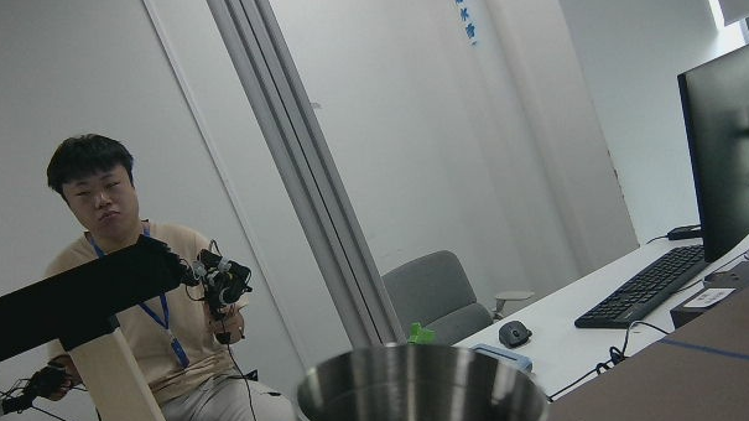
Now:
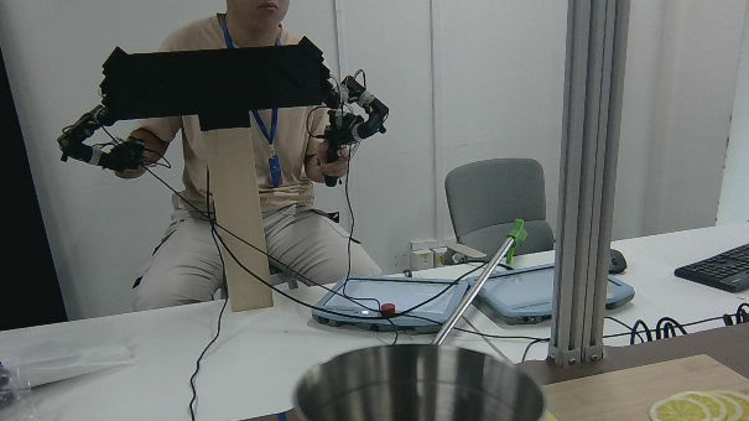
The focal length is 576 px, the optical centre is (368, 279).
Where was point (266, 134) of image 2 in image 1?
[160, 321]
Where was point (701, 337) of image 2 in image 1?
[559, 404]
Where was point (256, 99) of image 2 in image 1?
[110, 305]
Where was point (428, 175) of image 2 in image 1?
hidden
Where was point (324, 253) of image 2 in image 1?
[245, 418]
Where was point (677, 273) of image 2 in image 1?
[577, 324]
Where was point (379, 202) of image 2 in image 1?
[324, 335]
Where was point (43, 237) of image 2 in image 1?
out of view
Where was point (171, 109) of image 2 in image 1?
[30, 342]
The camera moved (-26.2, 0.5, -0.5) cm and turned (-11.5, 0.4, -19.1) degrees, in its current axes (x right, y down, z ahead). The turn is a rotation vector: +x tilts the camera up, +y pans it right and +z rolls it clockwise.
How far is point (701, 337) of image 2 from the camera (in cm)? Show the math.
In image 1: (559, 404)
Lens distortion: small
Corrected for the turn = (559, 404) rotated by (11.5, -0.4, 19.1) degrees = (518, 341)
Parallax in x = 518 - 701 = -183 px
Pixels from centre = 518 - 368 = 150 px
Depth = (focal length * move right - pixels from centre * move ahead) / parallax = (576 * (-26.2) - 150 * (-0.5)) / (-183) = (-15091.2 - (-75)) / (-183) = -15016.2 / (-183) = 82.1 cm
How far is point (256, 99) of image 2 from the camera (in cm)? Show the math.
In image 1: (110, 305)
Lens distortion: small
Corrected for the turn = (110, 305) rotated by (11.5, -0.4, 19.1) degrees = (124, 101)
Parallax in x = 124 - 256 = -132 px
Pixels from centre = 124 - 368 = -244 px
Depth = (focal length * move right - pixels from centre * move ahead) / parallax = (576 * (-26.2) - (-244) * (-0.5)) / (-132) = (-15091.2 - 122) / (-132) = -15213.2 / (-132) = 115.3 cm
